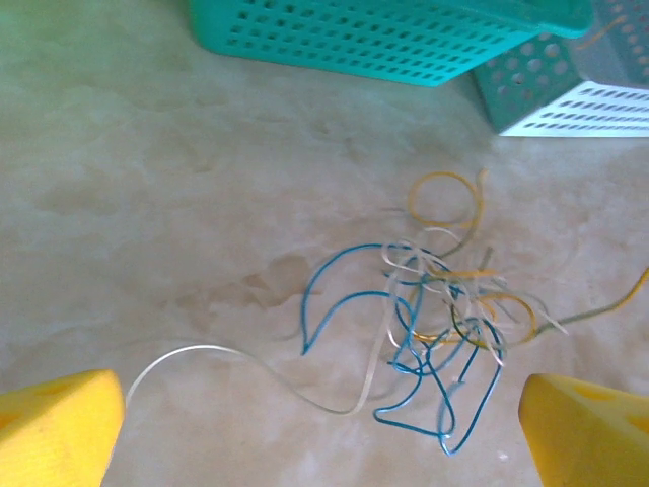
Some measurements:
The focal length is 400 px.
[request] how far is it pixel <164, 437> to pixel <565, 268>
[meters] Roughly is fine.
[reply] 0.32 m
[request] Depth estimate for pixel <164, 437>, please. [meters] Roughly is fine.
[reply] 0.18 m
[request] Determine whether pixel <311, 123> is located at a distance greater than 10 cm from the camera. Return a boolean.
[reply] true
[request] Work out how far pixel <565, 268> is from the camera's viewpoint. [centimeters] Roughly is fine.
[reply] 32 cm
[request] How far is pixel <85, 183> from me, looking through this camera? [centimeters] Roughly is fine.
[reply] 20 cm
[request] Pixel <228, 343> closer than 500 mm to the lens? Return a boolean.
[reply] true
